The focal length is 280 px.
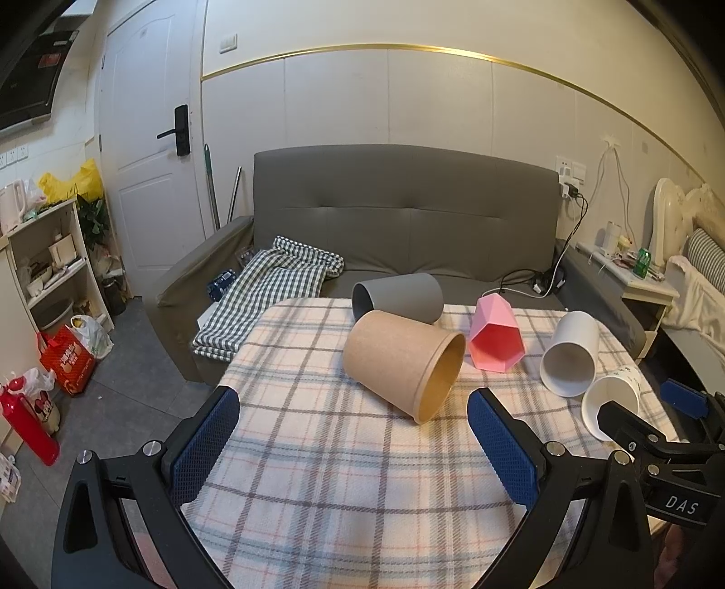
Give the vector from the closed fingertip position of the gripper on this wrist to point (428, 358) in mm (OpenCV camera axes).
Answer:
(57, 1, 69)

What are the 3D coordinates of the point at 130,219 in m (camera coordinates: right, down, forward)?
(-1.287, -0.524, 1.184)

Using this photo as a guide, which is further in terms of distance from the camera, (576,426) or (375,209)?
(375,209)

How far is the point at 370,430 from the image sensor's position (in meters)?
0.232

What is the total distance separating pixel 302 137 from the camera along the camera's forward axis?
90.2 centimetres

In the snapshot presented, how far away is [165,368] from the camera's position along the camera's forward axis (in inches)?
38.71

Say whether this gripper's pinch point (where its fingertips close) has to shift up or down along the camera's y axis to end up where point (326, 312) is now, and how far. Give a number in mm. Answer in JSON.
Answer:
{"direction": "up", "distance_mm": 31}

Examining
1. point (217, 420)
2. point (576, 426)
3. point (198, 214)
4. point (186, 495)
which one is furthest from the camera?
point (198, 214)

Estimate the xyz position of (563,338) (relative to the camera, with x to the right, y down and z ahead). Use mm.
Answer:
(226, 30, 234)

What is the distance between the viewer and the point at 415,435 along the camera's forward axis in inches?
8.88

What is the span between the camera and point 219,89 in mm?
801

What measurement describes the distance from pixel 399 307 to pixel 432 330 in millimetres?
94

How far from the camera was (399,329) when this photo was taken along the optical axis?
0.764ft

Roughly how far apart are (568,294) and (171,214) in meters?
1.772

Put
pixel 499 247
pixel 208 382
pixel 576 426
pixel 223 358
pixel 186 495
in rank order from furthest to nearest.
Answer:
pixel 499 247
pixel 208 382
pixel 223 358
pixel 576 426
pixel 186 495

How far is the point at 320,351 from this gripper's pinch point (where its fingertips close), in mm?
197

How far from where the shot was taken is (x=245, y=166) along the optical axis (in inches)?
38.85

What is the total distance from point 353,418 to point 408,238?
0.784 meters

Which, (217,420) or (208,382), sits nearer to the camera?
(217,420)

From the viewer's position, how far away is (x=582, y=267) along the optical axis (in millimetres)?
700

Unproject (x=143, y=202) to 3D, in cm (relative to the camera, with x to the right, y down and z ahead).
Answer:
(-112.7, -58.4, 111.9)

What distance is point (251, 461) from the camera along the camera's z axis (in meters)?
0.200

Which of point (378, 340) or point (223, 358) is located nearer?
point (378, 340)

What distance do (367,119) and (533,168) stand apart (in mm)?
624

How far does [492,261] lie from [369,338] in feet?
2.755

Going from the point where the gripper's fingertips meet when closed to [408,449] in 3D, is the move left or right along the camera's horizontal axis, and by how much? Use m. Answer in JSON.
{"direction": "right", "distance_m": 0.048}

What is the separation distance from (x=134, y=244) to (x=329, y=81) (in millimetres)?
1395
